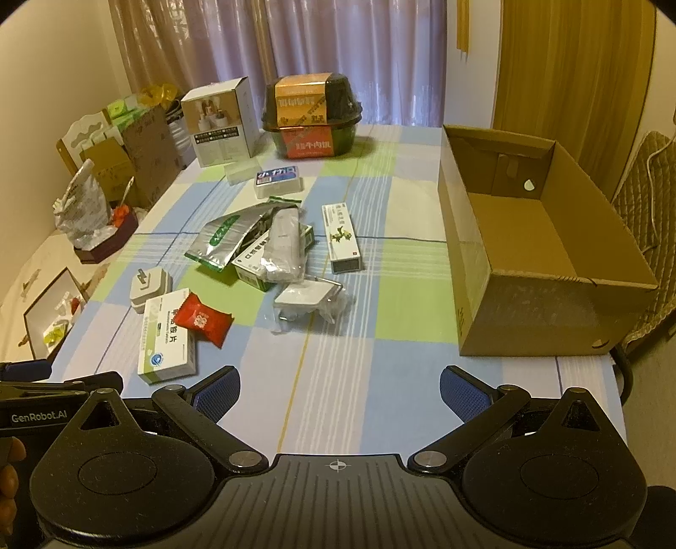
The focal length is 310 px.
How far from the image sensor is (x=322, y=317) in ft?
1.220

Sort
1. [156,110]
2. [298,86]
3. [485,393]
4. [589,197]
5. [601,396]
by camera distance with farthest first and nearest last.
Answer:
[156,110]
[298,86]
[589,197]
[601,396]
[485,393]

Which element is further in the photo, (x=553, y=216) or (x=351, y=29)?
(x=351, y=29)

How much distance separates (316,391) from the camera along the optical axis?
0.313 meters

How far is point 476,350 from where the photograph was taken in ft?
1.012

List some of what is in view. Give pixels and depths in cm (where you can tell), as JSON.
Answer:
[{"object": "white plug adapter", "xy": [149, 286], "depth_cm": 39.5}, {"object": "silver foil pouch", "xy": [226, 237], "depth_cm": 42.1}, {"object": "chair", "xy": [647, 203]}, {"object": "open cardboard box", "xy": [537, 254], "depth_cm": 40.9}, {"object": "red sachet", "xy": [203, 320], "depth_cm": 34.7}, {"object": "long white box", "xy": [342, 237], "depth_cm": 42.5}]

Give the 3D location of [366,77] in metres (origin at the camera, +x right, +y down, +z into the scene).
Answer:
(0.140, -1.076, 1.310)

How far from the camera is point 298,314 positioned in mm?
377

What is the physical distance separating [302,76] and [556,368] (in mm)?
664

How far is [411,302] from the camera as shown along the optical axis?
37.7 centimetres

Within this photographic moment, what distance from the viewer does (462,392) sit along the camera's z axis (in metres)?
0.106

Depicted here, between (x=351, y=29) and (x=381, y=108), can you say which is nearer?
(x=351, y=29)

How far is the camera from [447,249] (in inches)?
16.99

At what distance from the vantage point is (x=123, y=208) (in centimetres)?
100.5

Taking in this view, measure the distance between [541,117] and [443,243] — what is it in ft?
1.880

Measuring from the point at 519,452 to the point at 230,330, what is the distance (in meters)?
0.361

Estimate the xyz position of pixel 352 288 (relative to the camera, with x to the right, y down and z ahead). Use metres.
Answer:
(0.018, -0.006, 0.400)

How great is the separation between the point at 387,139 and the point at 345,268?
0.436 m
